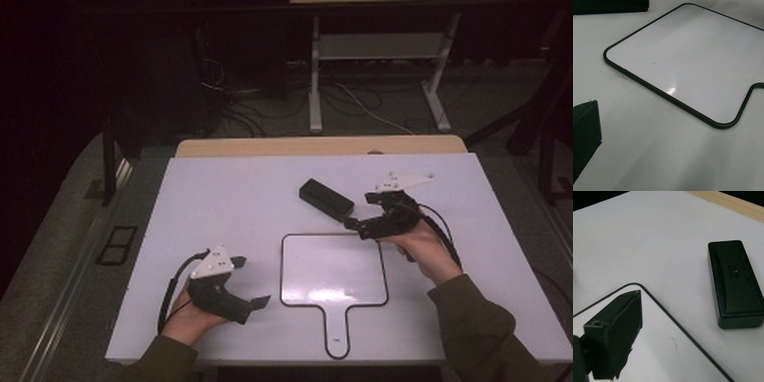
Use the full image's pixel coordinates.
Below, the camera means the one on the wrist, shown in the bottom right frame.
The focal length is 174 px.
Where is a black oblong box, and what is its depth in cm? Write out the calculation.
Position in the image: (737, 282)
Edge pixels: (714, 287), (757, 281)
Apparent size = √((757 − 714)² + (287 − 281)²) = 43 px
True size ≈ 4.9 cm
Distance from the camera = focal length × true size ÷ apparent size = 174 × 4.9 ÷ 43 = 19.8 cm
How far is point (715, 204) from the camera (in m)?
0.382
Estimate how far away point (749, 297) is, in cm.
18.4
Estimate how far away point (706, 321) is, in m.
0.199
